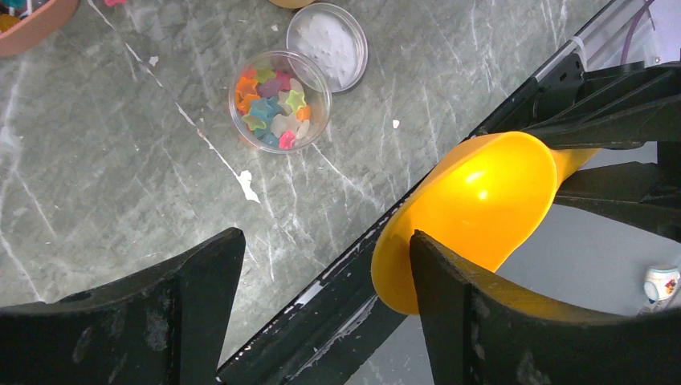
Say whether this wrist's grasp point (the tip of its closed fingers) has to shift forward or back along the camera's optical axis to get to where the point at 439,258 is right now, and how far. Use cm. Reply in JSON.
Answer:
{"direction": "back", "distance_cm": 4.3}

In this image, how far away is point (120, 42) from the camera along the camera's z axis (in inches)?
11.04

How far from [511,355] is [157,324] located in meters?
0.07

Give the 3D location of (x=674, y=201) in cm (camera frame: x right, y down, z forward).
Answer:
(14.4, 0.3, 14.8)

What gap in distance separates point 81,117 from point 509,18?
19.14 inches

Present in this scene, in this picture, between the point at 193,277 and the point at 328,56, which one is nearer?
the point at 193,277

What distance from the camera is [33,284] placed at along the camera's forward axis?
0.27m

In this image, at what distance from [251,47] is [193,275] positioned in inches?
10.94

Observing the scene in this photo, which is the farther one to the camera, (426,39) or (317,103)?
(426,39)

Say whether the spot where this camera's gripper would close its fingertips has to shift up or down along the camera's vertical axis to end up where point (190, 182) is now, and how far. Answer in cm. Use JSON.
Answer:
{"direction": "up", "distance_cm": 2.9}

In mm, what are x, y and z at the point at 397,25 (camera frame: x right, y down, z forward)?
(63, -186, 378)

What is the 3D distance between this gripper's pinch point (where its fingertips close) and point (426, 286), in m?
0.05

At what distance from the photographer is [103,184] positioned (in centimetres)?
28.6

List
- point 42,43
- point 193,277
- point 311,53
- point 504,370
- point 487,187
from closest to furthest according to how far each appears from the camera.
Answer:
1. point 504,370
2. point 193,277
3. point 487,187
4. point 42,43
5. point 311,53

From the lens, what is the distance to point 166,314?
0.08m

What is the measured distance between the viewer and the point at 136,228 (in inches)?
11.76

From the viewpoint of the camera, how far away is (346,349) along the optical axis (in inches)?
15.25

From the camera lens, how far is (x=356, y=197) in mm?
380

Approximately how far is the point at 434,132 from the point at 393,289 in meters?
0.29

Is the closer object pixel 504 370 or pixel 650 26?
pixel 504 370

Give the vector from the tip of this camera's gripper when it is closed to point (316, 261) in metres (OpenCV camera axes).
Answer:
(-0.018, 0.054, 0.220)

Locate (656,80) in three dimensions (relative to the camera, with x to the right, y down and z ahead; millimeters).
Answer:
(149, -54, 161)

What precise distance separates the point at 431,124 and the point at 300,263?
22.0 centimetres

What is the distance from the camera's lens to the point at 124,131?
288 millimetres

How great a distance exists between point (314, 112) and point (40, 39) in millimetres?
219

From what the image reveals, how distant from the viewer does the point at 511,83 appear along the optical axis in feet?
1.49

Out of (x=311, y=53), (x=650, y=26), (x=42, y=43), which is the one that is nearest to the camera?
(x=42, y=43)
